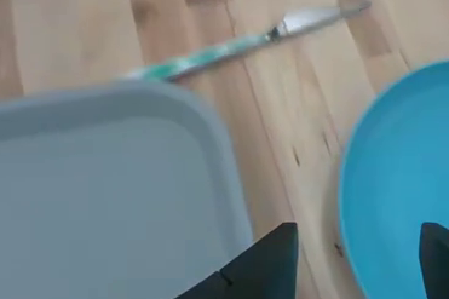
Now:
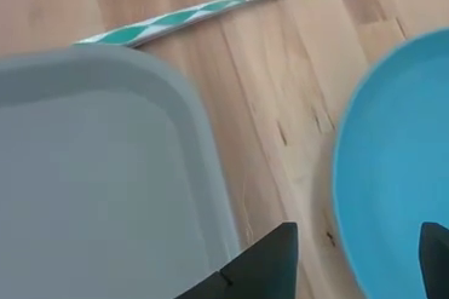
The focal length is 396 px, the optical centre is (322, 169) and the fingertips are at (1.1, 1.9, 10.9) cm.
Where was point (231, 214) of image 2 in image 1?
[249, 226]
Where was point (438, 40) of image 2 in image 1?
[440, 71]
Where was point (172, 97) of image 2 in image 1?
[199, 124]
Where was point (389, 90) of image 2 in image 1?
[393, 115]
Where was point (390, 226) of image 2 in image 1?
[394, 234]
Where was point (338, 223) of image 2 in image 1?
[343, 233]
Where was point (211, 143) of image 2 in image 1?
[232, 163]
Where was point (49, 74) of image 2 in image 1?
[96, 105]
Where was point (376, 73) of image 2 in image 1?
[382, 99]
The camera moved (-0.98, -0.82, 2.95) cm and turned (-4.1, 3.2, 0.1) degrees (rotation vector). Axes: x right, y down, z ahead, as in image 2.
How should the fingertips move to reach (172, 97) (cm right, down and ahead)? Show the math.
Same point in image 1: (199, 124)
Lens distortion: small
Corrected for the turn = (199, 124) rotated by (4.1, -3.2, -0.1) degrees = (173, 94)
Disparity in y = 94 - 97 = -3 px, too small to triangulate
Depth ≈ 25.1 cm
Right of the camera = (x - centre x) × depth / focal length = (172 - 322) × 25.1 / 396 = -9.5 cm
Down from the camera = (y - centre y) × depth / focal length = (97 - 169) × 25.1 / 396 = -4.6 cm
From the fingertips = (right, down, depth) - fingertips = (-9.5, -4.6, 25.1) - (1.1, 1.9, 10.9) = (-10.6, -6.5, 14.2) cm
Between the fingers? no
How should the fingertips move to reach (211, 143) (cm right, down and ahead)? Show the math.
Same point in image 1: (232, 163)
Lens distortion: small, but the shift is too small to rely on once the turn is undone
Depth ≈ 24.1 cm
Right of the camera = (x - centre x) × depth / focal length = (211 - 322) × 24.1 / 396 = -6.8 cm
Down from the camera = (y - centre y) × depth / focal length = (143 - 169) × 24.1 / 396 = -1.6 cm
From the fingertips = (right, down, depth) - fingertips = (-6.8, -1.6, 24.1) - (1.1, 1.9, 10.9) = (-7.9, -3.5, 13.2) cm
Between the fingers? no
